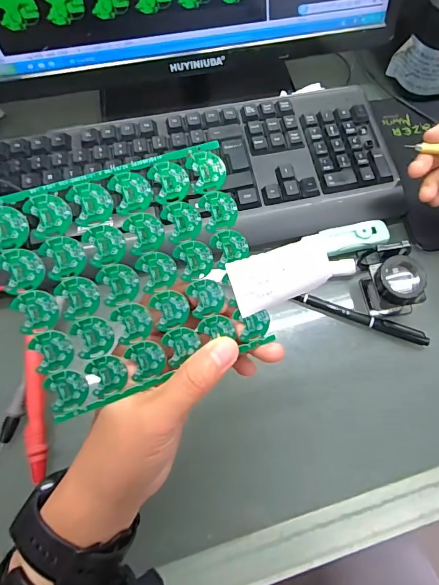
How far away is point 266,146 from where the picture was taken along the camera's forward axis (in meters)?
0.38

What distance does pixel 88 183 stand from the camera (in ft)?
0.67

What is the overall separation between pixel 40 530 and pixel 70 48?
0.37m

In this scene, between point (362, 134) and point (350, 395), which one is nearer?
point (350, 395)

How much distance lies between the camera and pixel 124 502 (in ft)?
0.81

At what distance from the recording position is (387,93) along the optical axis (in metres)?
0.45

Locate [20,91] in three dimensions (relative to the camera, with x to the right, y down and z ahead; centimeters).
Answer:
(-20.4, -21.3, 41.4)

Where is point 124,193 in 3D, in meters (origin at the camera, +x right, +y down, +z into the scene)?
(-0.048, -0.053, 0.207)

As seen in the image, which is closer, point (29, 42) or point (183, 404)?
point (183, 404)

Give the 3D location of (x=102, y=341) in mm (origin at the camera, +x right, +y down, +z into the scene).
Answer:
(-59, 22, 224)

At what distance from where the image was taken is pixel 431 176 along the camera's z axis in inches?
12.16

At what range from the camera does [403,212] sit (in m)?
0.38

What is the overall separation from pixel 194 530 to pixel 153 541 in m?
0.03

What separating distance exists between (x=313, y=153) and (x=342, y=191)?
49 mm

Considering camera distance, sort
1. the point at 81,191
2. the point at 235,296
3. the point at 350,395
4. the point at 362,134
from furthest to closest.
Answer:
the point at 362,134 > the point at 350,395 > the point at 235,296 > the point at 81,191

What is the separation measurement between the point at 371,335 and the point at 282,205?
0.14 m

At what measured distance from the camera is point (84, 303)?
0.718ft

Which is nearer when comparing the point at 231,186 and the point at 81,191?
the point at 81,191

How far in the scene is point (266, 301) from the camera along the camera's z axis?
227 millimetres

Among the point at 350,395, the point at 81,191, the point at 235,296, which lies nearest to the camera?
the point at 81,191

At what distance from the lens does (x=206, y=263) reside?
222 millimetres

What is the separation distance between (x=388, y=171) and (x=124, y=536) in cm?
36.1

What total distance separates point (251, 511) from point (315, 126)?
1.134ft
